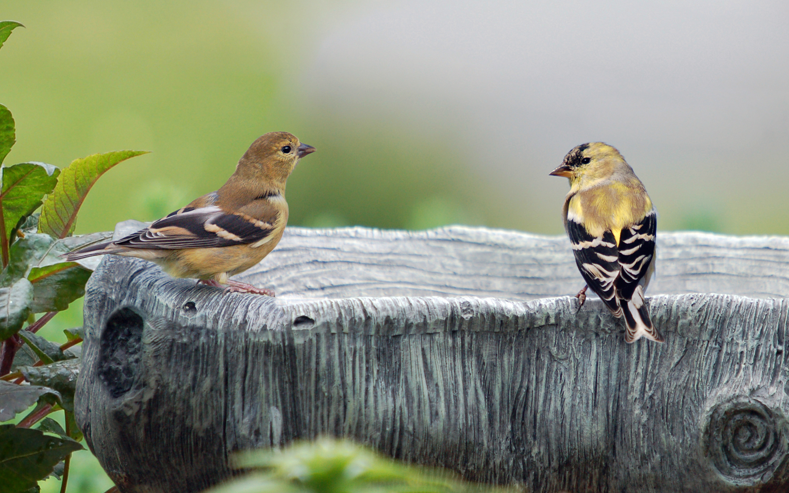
What's the range from the camera to the yellow and black bird @ <221, 222>? -> 0.405 meters
What's the range from the camera to the serrated leaf @ <76, 191>? -> 0.410 meters
What's the range from the camera to the spot at <726, 422>? -> 0.340 meters
What's the range from the camera to the spot at <420, 407>? -> 0.330 meters
What's the range from the camera to the spot at <622, 307>? -> 0.341 meters
